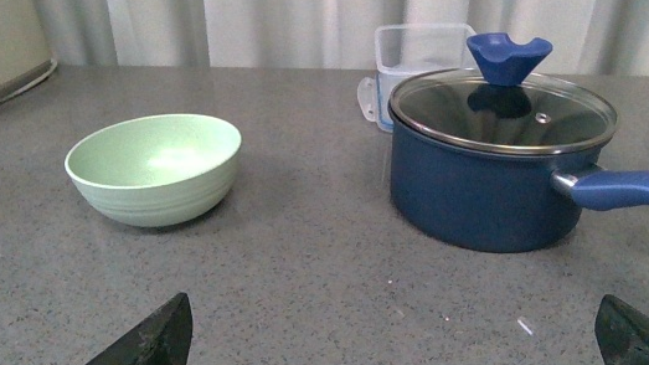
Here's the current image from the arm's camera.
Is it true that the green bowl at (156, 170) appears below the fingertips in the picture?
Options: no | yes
no
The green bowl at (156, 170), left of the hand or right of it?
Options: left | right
left
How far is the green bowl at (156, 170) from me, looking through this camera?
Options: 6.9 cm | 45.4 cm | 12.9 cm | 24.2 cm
45.4 cm
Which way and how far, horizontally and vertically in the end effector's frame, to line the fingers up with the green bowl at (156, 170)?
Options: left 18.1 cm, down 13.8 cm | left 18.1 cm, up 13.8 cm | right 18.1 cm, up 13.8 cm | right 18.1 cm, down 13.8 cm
left 18.1 cm, down 13.8 cm
